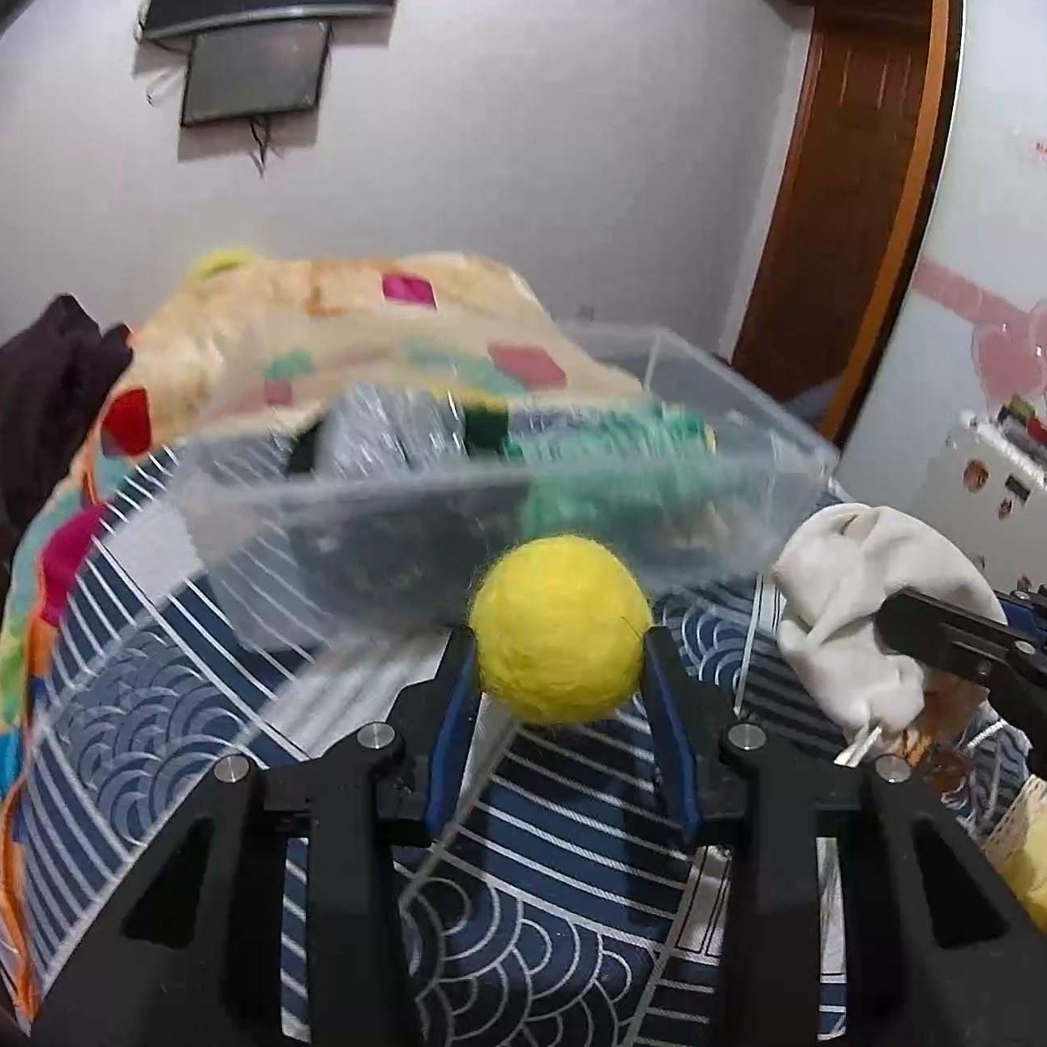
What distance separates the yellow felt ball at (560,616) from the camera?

Roughly 11.0 cm.

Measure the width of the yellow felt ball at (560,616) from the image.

Maybe 4.3 cm.

